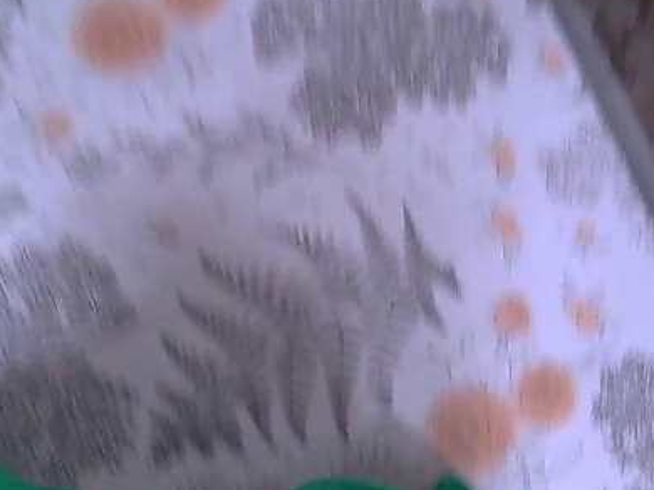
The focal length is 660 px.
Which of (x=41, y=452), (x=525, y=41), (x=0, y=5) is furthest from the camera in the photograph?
(x=525, y=41)

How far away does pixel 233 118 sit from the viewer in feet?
0.995

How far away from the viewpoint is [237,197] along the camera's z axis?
29.4 centimetres

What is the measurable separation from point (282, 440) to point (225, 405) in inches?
1.11

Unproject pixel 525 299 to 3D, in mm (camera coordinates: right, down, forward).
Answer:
(93, 26, 307)

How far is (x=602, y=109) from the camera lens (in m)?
0.365

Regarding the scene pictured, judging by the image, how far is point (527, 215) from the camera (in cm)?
31.8

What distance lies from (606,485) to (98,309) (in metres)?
0.239

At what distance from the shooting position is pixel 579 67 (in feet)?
1.197

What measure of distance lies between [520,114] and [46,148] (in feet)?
0.733

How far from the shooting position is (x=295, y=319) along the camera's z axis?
0.285 m

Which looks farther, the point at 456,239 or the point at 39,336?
the point at 456,239

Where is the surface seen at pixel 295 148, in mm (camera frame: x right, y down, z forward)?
(-14, -44, 305)

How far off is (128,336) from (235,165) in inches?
3.50

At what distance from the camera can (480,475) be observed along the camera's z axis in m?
0.282

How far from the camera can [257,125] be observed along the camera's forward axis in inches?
11.98

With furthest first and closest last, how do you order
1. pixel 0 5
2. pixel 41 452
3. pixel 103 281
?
pixel 0 5, pixel 103 281, pixel 41 452

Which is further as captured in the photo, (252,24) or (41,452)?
(252,24)

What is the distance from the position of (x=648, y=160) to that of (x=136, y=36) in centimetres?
27.7

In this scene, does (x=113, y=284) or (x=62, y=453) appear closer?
(x=62, y=453)

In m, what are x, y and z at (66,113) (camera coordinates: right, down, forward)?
(-0.114, -0.057, 0.289)

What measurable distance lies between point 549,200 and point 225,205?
15.6 cm

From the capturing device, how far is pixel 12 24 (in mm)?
295
